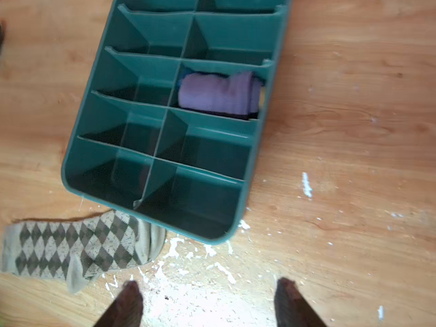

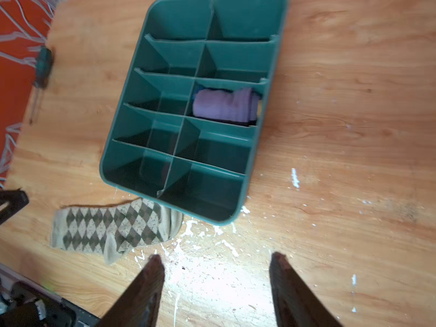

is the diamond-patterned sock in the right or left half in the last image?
left
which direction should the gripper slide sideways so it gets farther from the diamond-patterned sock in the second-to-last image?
right
